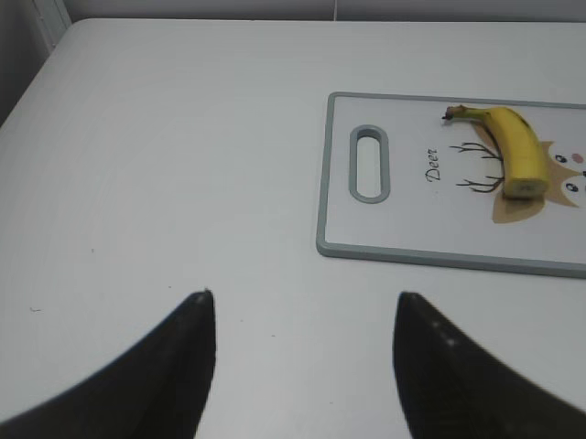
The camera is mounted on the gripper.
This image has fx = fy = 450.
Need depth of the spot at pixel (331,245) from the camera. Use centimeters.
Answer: Approximately 40 cm.
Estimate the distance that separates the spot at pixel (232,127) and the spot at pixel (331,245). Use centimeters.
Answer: Approximately 20 cm.
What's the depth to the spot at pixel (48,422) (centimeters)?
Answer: Approximately 6 cm.
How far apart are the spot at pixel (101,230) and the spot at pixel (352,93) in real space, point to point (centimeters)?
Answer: Approximately 32 cm.
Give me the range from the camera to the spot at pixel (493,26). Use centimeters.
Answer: Approximately 64 cm.
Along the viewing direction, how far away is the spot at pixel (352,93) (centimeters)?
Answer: Approximately 54 cm.
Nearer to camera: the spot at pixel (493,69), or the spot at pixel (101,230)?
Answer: The spot at pixel (101,230).
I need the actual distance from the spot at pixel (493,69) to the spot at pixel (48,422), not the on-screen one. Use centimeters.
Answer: Approximately 62 cm.
